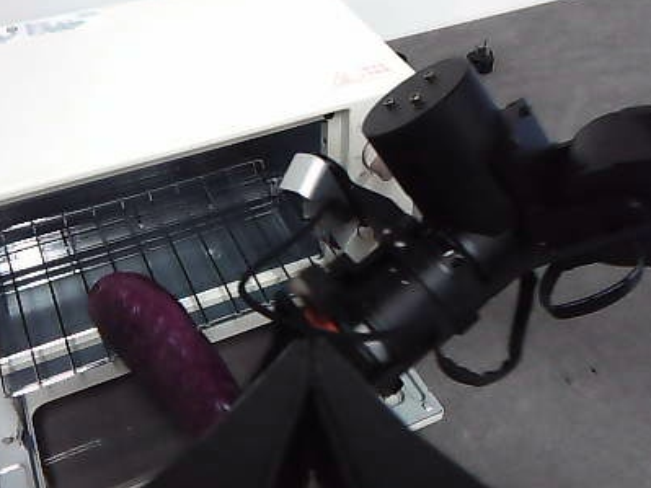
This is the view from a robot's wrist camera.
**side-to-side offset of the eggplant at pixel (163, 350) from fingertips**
3.6 in to the left

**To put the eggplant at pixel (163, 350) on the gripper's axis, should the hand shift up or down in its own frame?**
down

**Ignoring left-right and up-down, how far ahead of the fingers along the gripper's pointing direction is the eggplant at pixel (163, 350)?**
about 11.8 in

